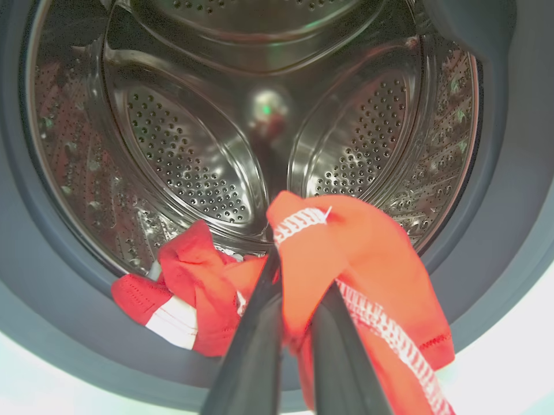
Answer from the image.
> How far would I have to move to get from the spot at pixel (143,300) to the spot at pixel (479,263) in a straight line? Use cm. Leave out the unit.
22.6
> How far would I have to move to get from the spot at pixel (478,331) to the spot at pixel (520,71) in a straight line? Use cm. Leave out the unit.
15.8
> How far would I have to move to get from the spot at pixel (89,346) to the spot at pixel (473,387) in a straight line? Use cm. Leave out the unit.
26.1
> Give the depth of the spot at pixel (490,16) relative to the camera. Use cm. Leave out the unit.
15.0
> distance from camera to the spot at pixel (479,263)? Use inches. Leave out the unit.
6.8
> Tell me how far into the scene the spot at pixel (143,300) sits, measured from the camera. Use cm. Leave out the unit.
19.8
